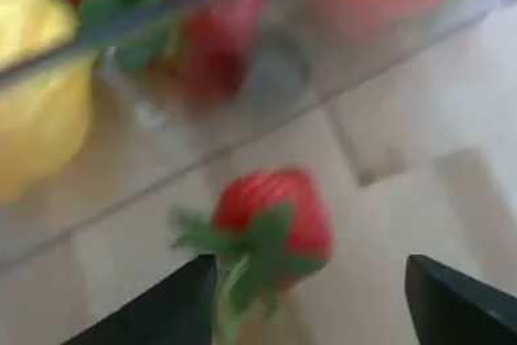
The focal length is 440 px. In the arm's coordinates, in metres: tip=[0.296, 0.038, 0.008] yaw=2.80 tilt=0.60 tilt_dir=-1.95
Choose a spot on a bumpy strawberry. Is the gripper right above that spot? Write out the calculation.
Bumpy strawberry: pixel (272, 223)
Going straight down, the gripper lands at: (317, 279)
Gap right in the picture ≈ -0.013 m
Gap up in the picture ≈ 0.012 m
Picture right, in the arm's axes = (cos(yaw), sin(yaw)) = (cos(2.80), sin(2.80)) = (-0.942, 0.335)
Picture up, in the arm's axes = (-sin(yaw), cos(yaw)) = (-0.335, -0.942)
Move = gap right × picture right + gap up × picture up = -0.013 × (-0.942, 0.335) + 0.012 × (-0.335, -0.942) = (0.008, -0.016) m
Goal = tip + move = (0.296, 0.038) + (0.008, -0.016) = (0.304, 0.022) m
Distance to move = √(0.008² + (-0.016)²) = 0.018 m
Lined up (within 0.02 m)? 0.018 < 0.02, so yes
